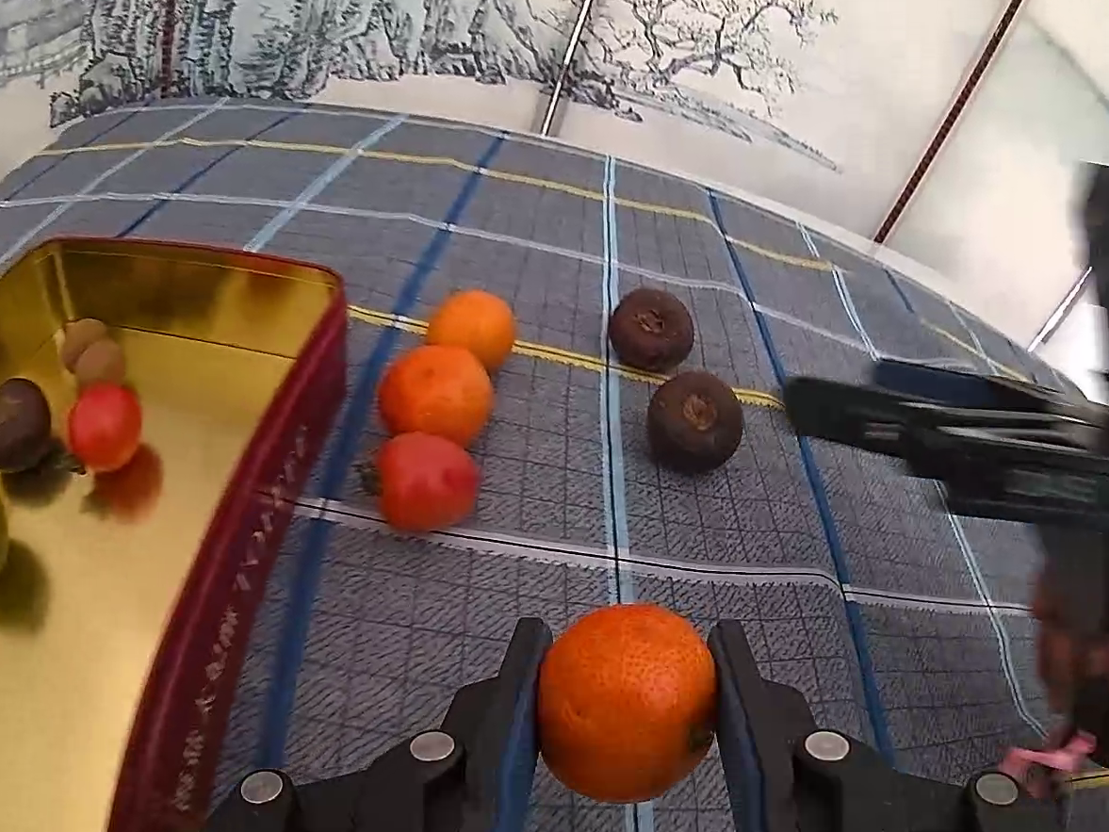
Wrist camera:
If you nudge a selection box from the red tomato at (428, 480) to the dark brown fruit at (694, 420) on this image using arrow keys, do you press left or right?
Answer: Right
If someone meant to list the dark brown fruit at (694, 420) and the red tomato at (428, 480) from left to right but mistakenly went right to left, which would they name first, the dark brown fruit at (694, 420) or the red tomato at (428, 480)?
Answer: The dark brown fruit
